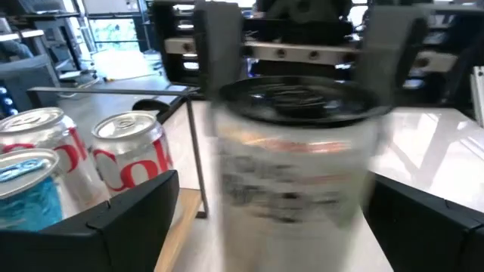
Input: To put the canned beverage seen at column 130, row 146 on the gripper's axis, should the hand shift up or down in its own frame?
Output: It's down.
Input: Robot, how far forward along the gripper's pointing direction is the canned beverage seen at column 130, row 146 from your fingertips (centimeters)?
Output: 9.6 centimeters more.
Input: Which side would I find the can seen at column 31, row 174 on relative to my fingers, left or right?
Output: Left, that's it.
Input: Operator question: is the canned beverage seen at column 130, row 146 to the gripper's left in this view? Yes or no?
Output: yes
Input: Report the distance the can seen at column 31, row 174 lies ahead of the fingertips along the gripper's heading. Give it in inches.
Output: That'd be 1.3 inches.
